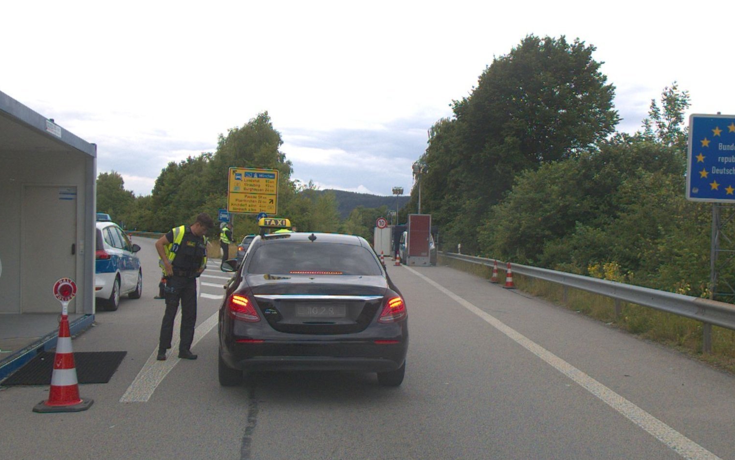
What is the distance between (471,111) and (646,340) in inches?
1272

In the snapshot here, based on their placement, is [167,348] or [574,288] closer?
[167,348]

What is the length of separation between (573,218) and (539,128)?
17.5 metres

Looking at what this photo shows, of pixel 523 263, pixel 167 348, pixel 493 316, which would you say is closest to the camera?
pixel 167 348

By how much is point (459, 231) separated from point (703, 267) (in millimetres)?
33314

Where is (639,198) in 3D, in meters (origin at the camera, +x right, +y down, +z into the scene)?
(8.29, -0.92, 24.19)

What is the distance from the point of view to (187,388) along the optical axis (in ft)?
25.0

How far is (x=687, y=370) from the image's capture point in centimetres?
938

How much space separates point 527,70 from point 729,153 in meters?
29.4

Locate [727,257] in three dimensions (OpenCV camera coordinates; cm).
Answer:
(746, 54, 1646)

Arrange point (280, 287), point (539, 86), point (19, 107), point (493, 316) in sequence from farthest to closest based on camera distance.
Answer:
1. point (539, 86)
2. point (493, 316)
3. point (19, 107)
4. point (280, 287)

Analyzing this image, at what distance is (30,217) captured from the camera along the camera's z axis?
12.7 meters

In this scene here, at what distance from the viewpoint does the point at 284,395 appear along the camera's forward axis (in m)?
6.74

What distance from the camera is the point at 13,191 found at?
41.1ft

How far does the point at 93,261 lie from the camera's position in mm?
12631

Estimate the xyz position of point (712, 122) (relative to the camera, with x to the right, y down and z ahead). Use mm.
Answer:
(6201, -1853, 14300)

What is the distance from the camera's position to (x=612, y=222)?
2384 cm

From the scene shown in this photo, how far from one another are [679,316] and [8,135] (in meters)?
10.2

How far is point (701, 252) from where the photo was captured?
17624 millimetres

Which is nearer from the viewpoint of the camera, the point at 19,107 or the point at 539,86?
the point at 19,107

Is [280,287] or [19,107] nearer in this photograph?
[280,287]

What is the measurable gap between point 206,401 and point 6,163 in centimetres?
770

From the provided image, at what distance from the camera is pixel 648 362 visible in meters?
9.84
